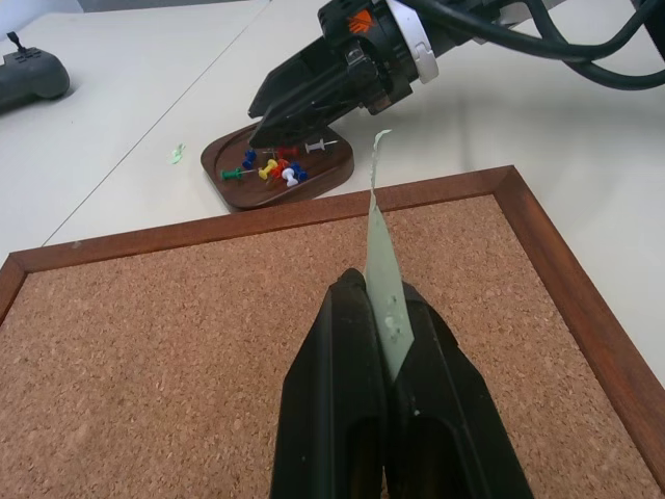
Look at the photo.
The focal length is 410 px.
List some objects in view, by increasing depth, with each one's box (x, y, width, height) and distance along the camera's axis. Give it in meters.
1. green paper scrap: [365, 130, 49, 250]; 0.082 m
2. cork board: [0, 195, 663, 304]; 0.171 m
3. push pin: [290, 162, 18, 20]; 0.248 m
4. push pin: [282, 167, 16, 20]; 0.250 m
5. brown wooden tray: [201, 125, 153, 85]; 0.251 m
6. push pin: [221, 167, 31, 13]; 0.261 m
7. push pin: [263, 147, 35, 12]; 0.271 m
8. push pin: [242, 150, 15, 19]; 0.272 m
9. green paper scrap: [170, 143, 15, 21]; 0.317 m
10. black joystick: [0, 32, 70, 78]; 0.394 m

